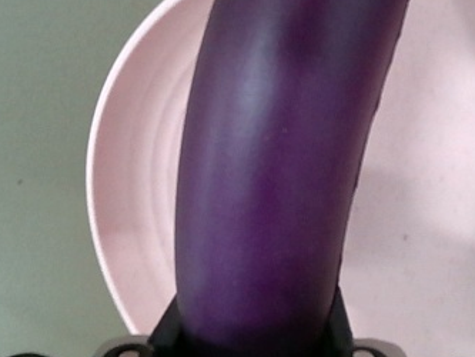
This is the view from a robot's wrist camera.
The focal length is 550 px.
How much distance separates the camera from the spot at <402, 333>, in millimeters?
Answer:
189 millimeters
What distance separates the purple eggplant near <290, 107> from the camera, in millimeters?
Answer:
94 millimeters
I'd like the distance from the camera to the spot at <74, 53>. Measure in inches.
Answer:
8 inches
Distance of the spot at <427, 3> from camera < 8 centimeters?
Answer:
No
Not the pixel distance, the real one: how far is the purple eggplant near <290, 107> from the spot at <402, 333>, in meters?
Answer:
0.12 meters
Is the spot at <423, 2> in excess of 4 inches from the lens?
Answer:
Yes
